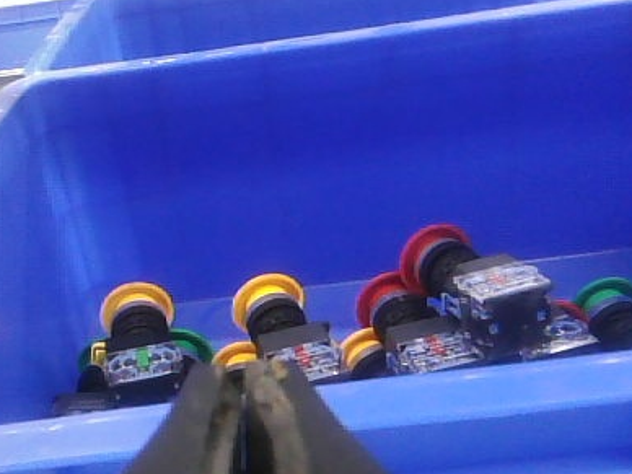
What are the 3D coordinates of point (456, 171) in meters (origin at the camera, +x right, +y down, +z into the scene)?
(0.084, -0.039, 0.490)

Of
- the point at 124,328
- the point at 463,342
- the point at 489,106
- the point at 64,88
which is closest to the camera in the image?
the point at 463,342

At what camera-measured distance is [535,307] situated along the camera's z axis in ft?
1.146

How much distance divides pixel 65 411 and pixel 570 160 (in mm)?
323

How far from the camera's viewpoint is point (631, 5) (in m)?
0.456

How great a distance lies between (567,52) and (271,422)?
1.355 feet

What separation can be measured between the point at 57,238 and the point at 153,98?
98mm

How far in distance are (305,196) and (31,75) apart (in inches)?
6.88

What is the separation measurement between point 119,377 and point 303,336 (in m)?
0.087

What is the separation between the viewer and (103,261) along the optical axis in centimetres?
48.9

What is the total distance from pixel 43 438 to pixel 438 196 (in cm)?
36.0

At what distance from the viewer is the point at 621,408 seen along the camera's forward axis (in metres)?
0.182

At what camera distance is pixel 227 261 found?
0.501 meters

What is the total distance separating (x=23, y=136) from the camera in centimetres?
41.2

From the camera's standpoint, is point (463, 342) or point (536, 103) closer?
point (463, 342)

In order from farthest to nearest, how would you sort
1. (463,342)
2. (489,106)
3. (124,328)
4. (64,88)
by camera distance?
(489,106), (64,88), (124,328), (463,342)

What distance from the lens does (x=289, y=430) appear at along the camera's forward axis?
0.307 ft

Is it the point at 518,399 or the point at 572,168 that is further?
the point at 572,168

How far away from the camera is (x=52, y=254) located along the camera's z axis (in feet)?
1.428

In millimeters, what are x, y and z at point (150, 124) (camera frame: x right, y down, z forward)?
(-95, -65, 454)

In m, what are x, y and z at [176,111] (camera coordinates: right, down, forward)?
(-0.080, -0.072, 0.453)

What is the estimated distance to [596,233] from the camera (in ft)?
1.704
